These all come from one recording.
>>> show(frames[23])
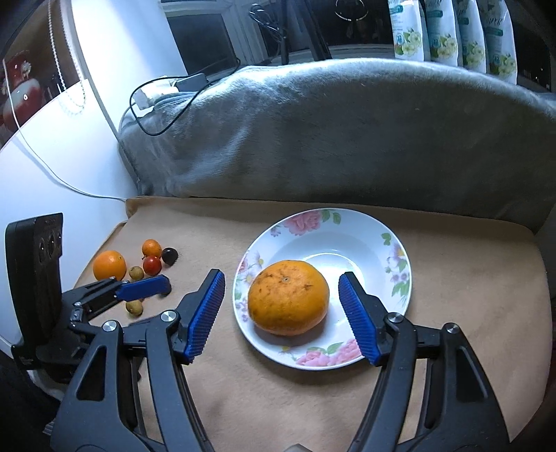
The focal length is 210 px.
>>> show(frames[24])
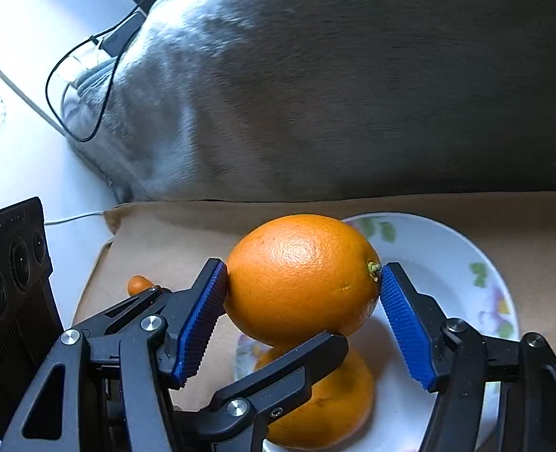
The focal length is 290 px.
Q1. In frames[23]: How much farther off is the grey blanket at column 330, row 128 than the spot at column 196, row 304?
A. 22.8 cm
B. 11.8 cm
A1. B

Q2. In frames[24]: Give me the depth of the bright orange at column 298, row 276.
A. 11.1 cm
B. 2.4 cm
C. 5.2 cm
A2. A

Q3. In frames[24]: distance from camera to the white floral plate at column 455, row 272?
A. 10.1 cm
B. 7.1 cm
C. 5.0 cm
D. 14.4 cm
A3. D

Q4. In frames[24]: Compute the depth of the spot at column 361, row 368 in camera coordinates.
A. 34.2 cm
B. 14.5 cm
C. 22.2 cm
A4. B

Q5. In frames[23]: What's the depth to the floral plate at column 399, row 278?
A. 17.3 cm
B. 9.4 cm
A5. A

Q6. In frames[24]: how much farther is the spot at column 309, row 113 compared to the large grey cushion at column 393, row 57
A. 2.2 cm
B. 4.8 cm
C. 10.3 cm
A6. B

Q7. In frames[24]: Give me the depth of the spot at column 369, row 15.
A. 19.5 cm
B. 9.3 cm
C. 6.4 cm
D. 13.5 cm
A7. B

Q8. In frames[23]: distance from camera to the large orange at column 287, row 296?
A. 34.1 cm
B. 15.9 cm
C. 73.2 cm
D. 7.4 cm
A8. B

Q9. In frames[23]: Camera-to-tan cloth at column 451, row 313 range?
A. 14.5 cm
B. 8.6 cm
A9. A

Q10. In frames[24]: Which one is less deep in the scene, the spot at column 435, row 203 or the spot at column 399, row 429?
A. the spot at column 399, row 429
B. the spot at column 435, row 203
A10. A

